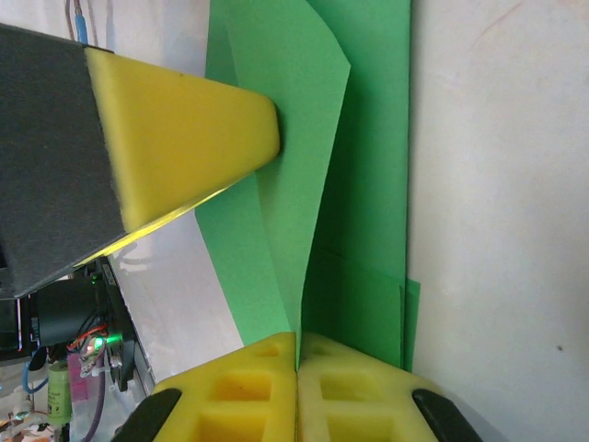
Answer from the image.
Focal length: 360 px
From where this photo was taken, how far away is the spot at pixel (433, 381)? 0.072 m
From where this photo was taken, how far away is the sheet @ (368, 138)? 0.080 m
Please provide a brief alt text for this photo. Yellow-tipped robotic grippers are positioned at green paper on a pale surface.
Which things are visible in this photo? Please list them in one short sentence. The photo shows green paper, yellow gripper fingers, a black and yellow device, wires, a small green light and a pale work surface.
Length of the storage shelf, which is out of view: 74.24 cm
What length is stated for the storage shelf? 74.24 cm
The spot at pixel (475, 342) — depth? 0.065 m
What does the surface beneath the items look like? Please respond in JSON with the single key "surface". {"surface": "pale, whitish and mostly plain, with a few small marks"}
